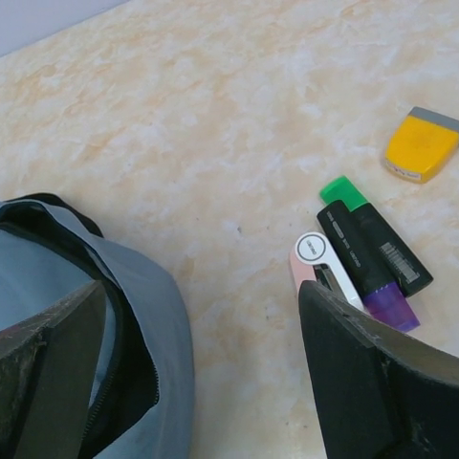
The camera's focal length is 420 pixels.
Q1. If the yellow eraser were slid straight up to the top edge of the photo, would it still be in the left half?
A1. no

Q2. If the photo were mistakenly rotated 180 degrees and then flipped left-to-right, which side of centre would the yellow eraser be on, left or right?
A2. right

